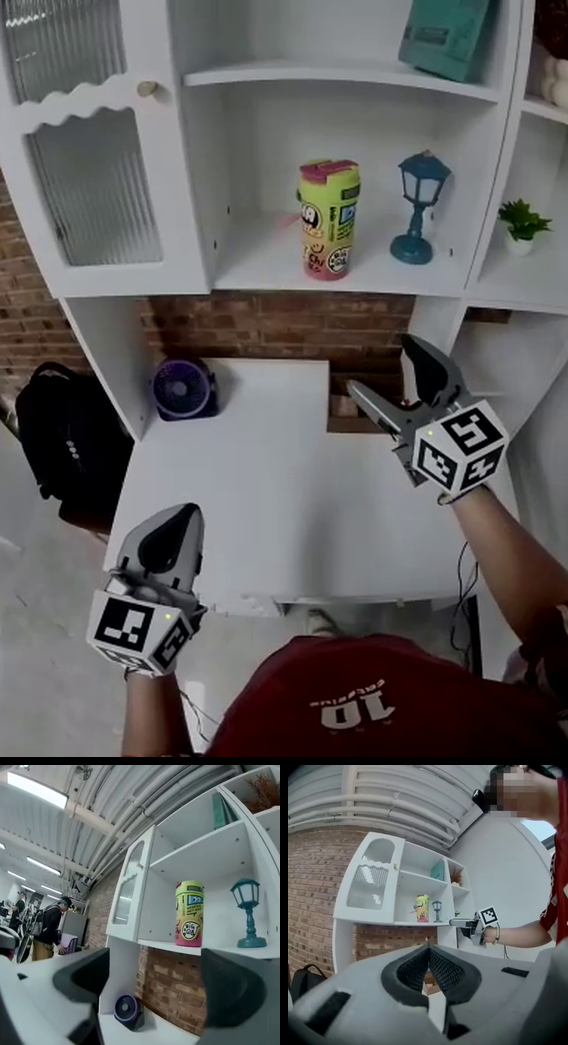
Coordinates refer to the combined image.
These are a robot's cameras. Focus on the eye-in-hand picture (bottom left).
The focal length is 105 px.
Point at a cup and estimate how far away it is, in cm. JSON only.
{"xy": [189, 914], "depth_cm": 25.0}
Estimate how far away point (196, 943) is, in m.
0.229
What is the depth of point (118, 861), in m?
1.998
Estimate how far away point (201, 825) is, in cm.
50.2
